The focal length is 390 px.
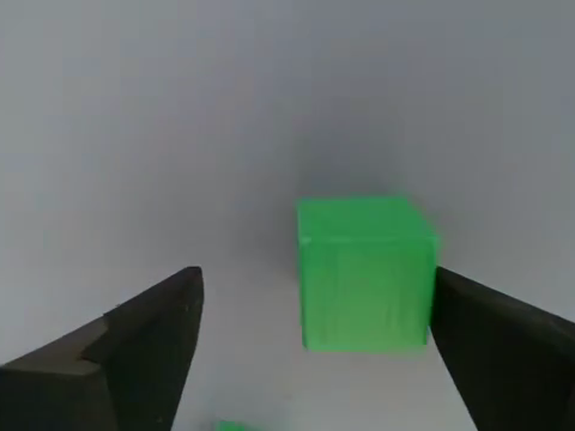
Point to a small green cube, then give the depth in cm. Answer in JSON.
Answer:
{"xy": [363, 274], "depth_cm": 8.8}

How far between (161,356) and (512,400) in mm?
67

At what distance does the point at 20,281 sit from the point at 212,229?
6.6 centimetres

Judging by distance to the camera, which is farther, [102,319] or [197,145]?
[197,145]

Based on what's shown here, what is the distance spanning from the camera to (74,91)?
0.330ft

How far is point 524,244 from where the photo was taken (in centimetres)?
11.9

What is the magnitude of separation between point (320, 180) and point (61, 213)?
0.077 metres

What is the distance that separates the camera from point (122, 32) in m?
0.096

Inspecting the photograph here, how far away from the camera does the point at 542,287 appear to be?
12.5 centimetres

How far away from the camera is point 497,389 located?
2.97 inches

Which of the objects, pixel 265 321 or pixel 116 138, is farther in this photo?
pixel 265 321

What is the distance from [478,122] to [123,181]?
0.100m

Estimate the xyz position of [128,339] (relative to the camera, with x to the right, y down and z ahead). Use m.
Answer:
(-0.027, 0.021, 0.065)

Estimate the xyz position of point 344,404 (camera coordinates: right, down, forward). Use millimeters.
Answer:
(21, 69, 142)

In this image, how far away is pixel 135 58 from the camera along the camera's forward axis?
98 millimetres

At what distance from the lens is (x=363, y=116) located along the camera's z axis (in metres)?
0.105

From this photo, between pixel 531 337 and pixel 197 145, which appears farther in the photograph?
pixel 197 145

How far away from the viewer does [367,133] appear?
106 millimetres
